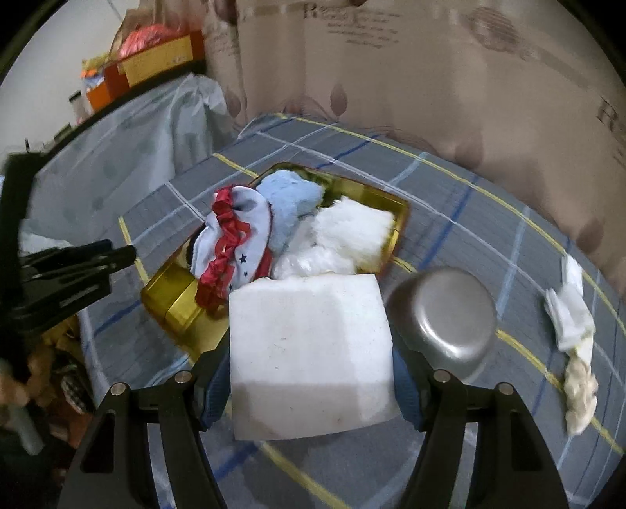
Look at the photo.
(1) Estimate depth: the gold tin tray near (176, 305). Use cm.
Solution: 22.5 centimetres
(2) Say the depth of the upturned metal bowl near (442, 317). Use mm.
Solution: 166 millimetres
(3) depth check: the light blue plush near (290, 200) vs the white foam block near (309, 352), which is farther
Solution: The light blue plush
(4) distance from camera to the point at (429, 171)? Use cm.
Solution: 34.2 centimetres
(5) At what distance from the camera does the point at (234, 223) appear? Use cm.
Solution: 21.2 centimetres
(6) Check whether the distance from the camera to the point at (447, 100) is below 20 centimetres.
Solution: No
